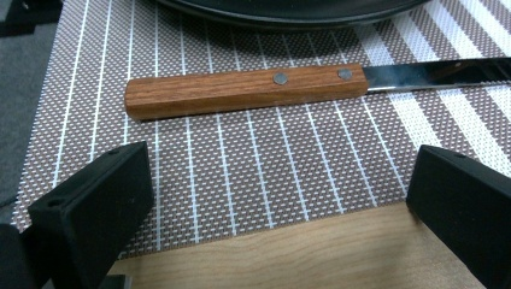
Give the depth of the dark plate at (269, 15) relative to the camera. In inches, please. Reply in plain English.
Roughly 4.1 inches.

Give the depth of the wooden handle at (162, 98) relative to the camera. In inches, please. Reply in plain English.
Roughly 3.8 inches.

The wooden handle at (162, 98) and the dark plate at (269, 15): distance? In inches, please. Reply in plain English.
approx 2.1 inches

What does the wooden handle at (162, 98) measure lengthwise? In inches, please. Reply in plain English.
That's around 3.8 inches.

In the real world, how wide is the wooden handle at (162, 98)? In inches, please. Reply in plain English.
Something like 0.5 inches.

